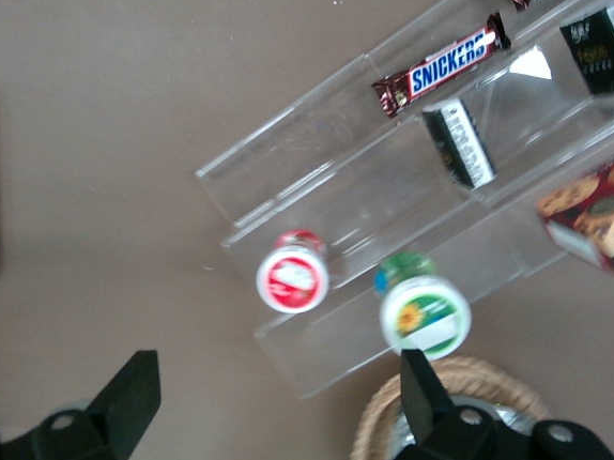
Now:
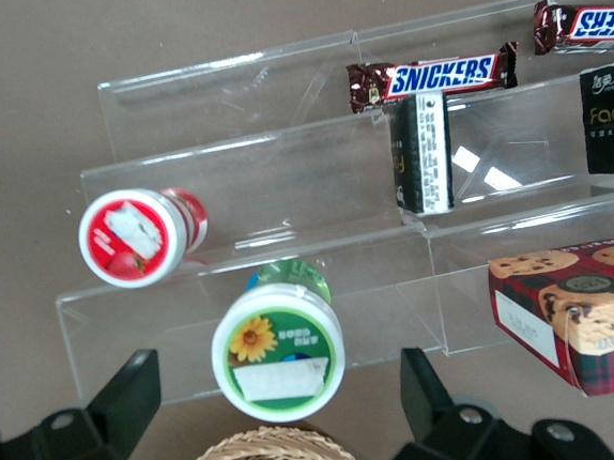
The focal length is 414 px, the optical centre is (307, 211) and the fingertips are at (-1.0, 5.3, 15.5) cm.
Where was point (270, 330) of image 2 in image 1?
[415, 310]
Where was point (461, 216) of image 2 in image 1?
[505, 174]
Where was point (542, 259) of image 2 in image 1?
[572, 192]
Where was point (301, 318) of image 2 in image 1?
[430, 297]
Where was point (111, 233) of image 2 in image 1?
[281, 283]
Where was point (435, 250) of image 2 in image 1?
[495, 209]
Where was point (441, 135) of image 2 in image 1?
[468, 129]
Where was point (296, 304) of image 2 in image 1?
[424, 290]
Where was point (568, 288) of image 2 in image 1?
[592, 215]
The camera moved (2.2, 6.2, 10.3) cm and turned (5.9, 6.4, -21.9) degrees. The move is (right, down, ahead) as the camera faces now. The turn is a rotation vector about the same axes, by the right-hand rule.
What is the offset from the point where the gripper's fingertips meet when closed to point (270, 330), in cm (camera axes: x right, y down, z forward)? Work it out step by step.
Match in image 1: (415, 310)
Lens distortion: small
With the camera's turn undone = (415, 310) rotated by (-5.9, -6.4, 21.9) degrees = (318, 379)
Parallax in y = 379 − 330 = 49 px
Pixels from centre = 379 − 211 = 168 px
Depth = (focal length × move down − pixels from centre × move ahead) / parallax = (414 × 6.2 − 168 × 10.3) / 49 = (2566.8 − 1730.4) / 49 = 836.4 / 49 = 17.1 cm
Right of the camera = (x − centre x) × depth / focal length = (270 − 307) × 17.1 / 414 = -1.5 cm
Down from the camera = (y − centre y) × depth / focal length = (330 − 211) × 17.1 / 414 = 4.9 cm
From the fingertips = (right, down, depth) − fingertips = (-1.5, 4.9, 17.1) − (-1.0, 5.3, 15.5) = (-0.5, -0.4, 1.6) cm
Between the fingers? no
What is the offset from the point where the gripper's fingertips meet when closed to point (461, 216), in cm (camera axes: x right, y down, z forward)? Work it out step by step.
Match in image 1: (505, 174)
Lens distortion: small
With the camera's turn undone = (505, 174) rotated by (-5.9, -6.4, 21.9) degrees = (444, 281)
Parallax in y = 281 − 216 = 65 px
Pixels from centre = 281 − 211 = 70 px
Depth = (focal length × move down − pixels from centre × move ahead) / parallax = (414 × 6.2 − 70 × 10.3) / 65 = (2566.8 − 721) / 65 = 1845.8 / 65 = 28.4 cm
Right of the camera = (x − centre x) × depth / focal length = (461 − 307) × 28.4 / 414 = 10.6 cm
Down from the camera = (y − centre y) × depth / focal length = (216 − 211) × 28.4 / 414 = 0.3 cm
From the fingertips = (right, down, depth) − fingertips = (10.6, 0.3, 28.4) − (-1.0, 5.3, 15.5) = (11.6, -5.0, 12.9) cm
Between the fingers? no
